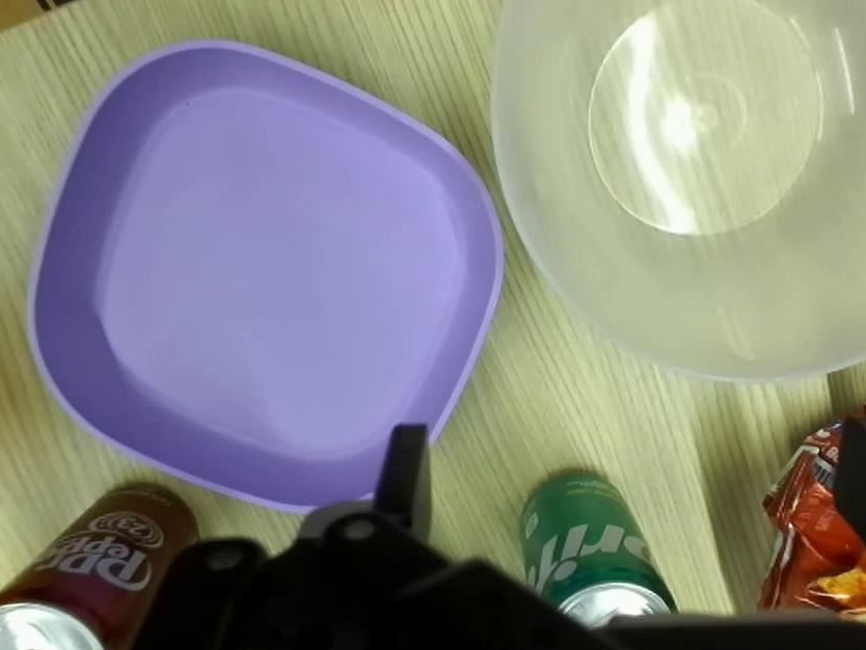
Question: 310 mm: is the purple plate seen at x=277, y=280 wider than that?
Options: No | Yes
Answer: No

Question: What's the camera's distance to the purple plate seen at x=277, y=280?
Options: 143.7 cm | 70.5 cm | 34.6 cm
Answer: 34.6 cm

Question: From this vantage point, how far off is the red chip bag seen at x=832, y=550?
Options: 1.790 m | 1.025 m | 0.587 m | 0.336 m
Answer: 0.336 m

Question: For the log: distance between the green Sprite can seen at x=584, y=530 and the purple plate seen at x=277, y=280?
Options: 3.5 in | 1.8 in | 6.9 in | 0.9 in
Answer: 6.9 in

